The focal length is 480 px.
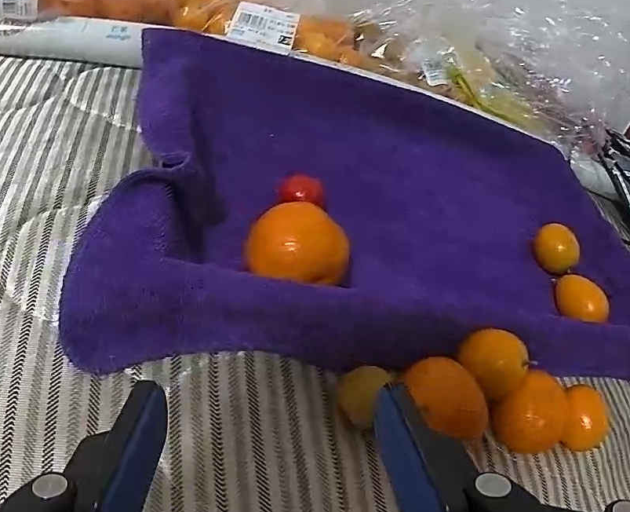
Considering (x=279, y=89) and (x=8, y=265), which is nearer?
(x=8, y=265)

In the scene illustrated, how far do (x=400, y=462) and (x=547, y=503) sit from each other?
16.3 centimetres

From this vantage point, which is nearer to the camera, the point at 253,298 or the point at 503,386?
the point at 253,298

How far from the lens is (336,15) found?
394 millimetres

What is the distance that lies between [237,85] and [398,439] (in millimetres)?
263

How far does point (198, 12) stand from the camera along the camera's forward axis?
363 millimetres

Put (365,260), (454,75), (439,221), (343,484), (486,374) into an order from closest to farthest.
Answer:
(343,484)
(486,374)
(365,260)
(439,221)
(454,75)

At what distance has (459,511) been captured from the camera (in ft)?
0.23

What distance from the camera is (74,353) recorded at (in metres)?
0.16

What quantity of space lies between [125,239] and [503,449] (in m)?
0.20

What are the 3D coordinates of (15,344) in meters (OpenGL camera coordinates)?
(-0.117, -0.035, -0.161)

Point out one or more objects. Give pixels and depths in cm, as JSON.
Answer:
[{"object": "purple towel", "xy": [405, 181], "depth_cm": 32.1}, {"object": "yellowish fruit", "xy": [362, 393], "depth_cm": 18.4}, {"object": "small red fruit", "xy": [300, 188], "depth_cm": 24.2}]

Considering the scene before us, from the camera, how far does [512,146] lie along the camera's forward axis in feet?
1.26

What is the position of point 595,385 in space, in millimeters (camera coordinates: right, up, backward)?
(184, -81, -266)

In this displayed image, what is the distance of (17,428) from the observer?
140 mm

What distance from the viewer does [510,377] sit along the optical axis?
0.641ft

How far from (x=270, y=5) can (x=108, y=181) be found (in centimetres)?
23.7

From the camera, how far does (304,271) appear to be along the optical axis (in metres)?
0.19
